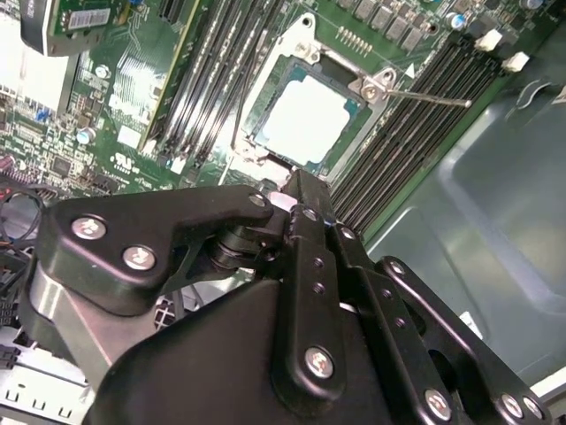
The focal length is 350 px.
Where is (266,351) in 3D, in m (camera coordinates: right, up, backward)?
(-0.003, -0.027, -0.067)

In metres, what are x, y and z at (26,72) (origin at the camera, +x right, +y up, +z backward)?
(-0.151, 0.082, -0.205)

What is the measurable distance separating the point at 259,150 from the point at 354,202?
0.077 m

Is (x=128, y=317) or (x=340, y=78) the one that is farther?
(x=340, y=78)

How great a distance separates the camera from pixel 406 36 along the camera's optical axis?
0.191 m

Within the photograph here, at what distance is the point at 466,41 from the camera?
18.2cm

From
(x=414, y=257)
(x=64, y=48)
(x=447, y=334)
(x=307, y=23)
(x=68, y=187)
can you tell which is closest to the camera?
(x=447, y=334)

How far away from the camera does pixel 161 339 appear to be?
60 millimetres

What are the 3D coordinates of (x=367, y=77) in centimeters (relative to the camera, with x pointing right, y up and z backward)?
(5.0, 7.8, -20.4)

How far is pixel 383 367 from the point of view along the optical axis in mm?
75

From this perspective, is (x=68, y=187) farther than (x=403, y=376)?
Yes

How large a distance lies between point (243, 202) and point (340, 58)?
131 mm

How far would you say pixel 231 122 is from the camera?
0.733 ft

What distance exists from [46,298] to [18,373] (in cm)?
23.6

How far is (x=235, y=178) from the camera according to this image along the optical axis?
0.806ft

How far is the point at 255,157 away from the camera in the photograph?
0.231 metres

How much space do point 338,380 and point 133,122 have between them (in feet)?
0.706

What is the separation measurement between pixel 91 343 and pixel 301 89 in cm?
17.7

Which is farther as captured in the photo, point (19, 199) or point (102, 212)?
point (19, 199)

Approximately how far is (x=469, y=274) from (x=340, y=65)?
0.133 metres

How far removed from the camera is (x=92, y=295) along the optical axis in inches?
2.57

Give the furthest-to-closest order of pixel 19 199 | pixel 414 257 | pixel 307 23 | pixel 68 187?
pixel 19 199
pixel 68 187
pixel 414 257
pixel 307 23

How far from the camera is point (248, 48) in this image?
0.656ft
